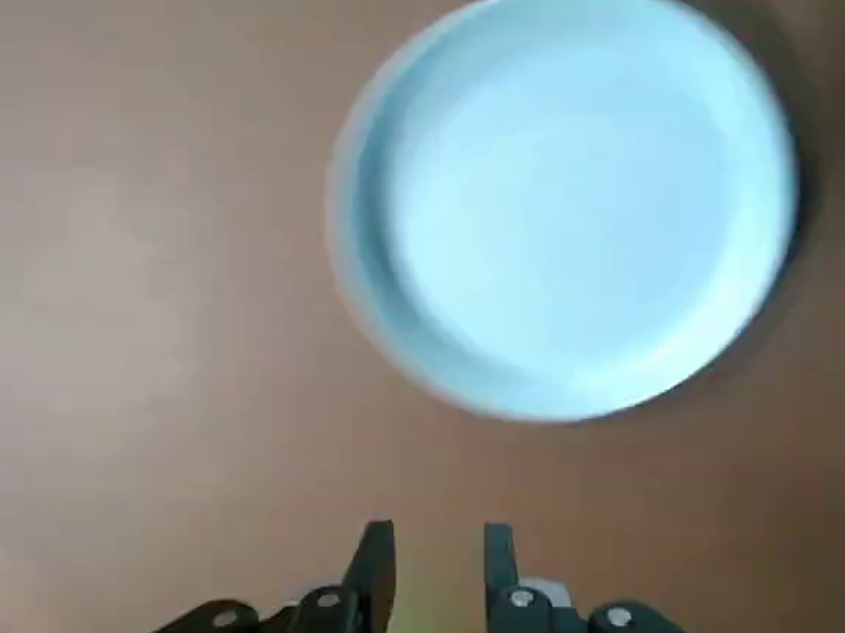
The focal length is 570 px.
Q: left or right for the plate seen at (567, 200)
A: right
Q: What's the z-distance of the plate from the camera? (Unit: centimetres) A rough figure will do.
A: 24 cm
Q: How far is the plate displaced vertically from the end effector's aim, in the end effector frame? (Unit: centimetres) A rough figure will do.
A: 11 cm up
